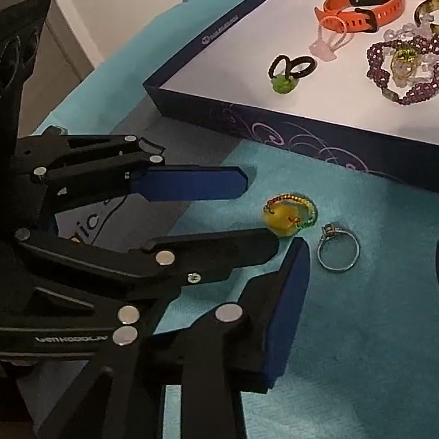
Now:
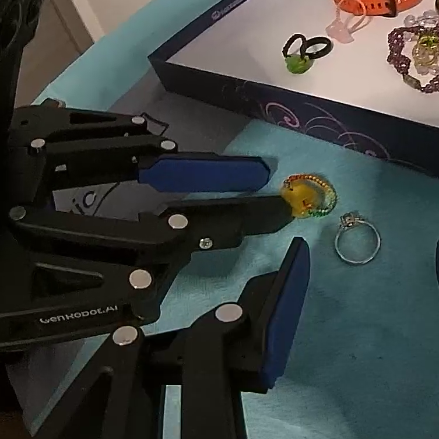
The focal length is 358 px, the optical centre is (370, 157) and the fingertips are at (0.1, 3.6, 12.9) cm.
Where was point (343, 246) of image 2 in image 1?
[325, 255]
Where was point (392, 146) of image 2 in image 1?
[370, 159]
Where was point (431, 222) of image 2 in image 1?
[408, 230]
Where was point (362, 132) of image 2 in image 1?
[341, 147]
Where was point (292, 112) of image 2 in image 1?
[276, 131]
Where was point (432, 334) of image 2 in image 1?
[410, 336]
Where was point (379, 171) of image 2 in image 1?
[358, 182]
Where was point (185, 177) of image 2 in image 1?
[173, 187]
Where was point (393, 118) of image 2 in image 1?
[370, 132]
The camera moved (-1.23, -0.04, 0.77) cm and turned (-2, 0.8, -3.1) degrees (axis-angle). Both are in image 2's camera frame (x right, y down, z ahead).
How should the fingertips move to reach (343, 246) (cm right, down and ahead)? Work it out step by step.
Same point in image 1: (325, 255)
Lens distortion: small
Without the rotation = (325, 255) rotated by (2, -0.8, 3.1) degrees = (315, 239)
Disparity in x = 315 - 343 = -28 px
Pixels from centre = 315 - 370 = -55 px
Depth = (focal length · move right - pixels from centre · move ahead) / disparity = (358 · (-1.23) - (-55) · 0.77) / (-28) = (-440.34 - (-42.35)) / (-28) = -397.99 / (-28) = 14.2 cm
Right of the camera = (x - centre x) · depth / focal length = (343 - 370) · 14.2 / 358 = -1.1 cm
Down from the camera = (y - centre y) · depth / focal length = (246 - 157) · 14.2 / 358 = 3.5 cm
Offset = (right, down, depth) - fingertips = (-1.1, 3.5, 14.2) - (0.1, 3.6, 12.9) = (-1.2, -0.1, 1.3) cm
Between the fingers? maybe
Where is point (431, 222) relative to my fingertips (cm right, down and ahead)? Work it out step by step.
Same point in image 1: (408, 230)
Lens distortion: small
Without the rotation = (408, 230) rotated by (2, -0.8, 3.1) degrees = (399, 219)
Disparity in x = 399 - 431 = -32 px
Pixels from centre = 399 - 370 = 29 px
Depth = (focal length · move right - pixels from centre · move ahead) / disparity = (358 · (-1.23) - 29 · 0.77) / (-32) = (-440.34 - 22.33) / (-32) = -462.67 / (-32) = 14.5 cm
Right of the camera = (x - centre x) · depth / focal length = (431 - 370) · 14.5 / 358 = 2.5 cm
Down from the camera = (y - centre y) · depth / focal length = (222 - 157) · 14.5 / 358 = 2.6 cm
Offset = (right, down, depth) - fingertips = (2.5, 2.6, 14.5) - (0.1, 3.6, 12.9) = (2.4, -1.0, 1.6) cm
Between the fingers? no
